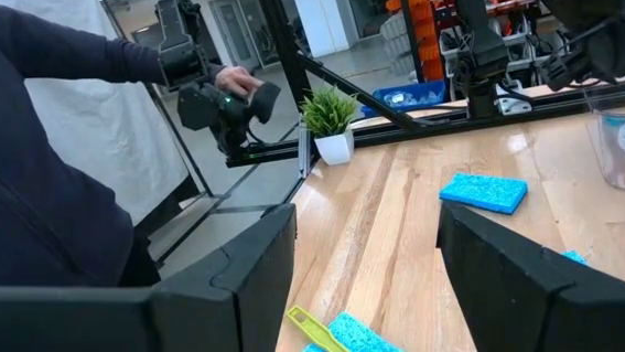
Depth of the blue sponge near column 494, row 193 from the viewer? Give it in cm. 48.5
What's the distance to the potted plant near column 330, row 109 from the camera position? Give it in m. 0.708
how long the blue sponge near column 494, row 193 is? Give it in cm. 10.4
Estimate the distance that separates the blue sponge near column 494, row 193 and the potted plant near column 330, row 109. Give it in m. 0.348
